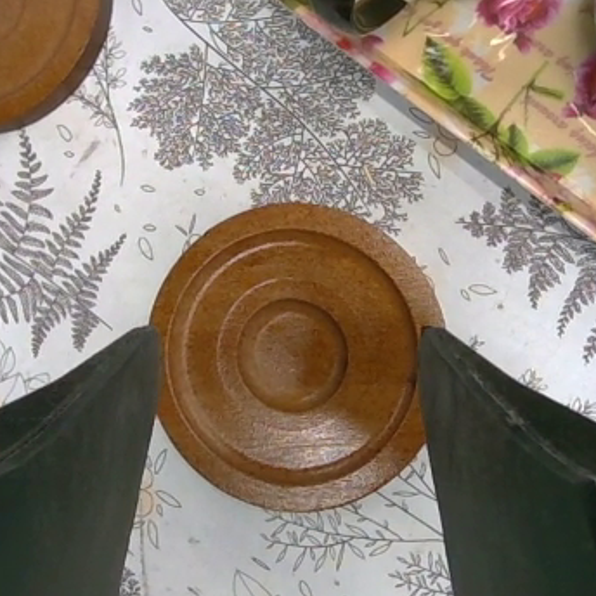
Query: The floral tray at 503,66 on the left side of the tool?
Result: no
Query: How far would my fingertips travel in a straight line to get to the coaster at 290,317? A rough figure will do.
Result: Around 10 centimetres, I'd say.
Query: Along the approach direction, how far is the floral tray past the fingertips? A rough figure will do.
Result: About 13 centimetres, forward only.
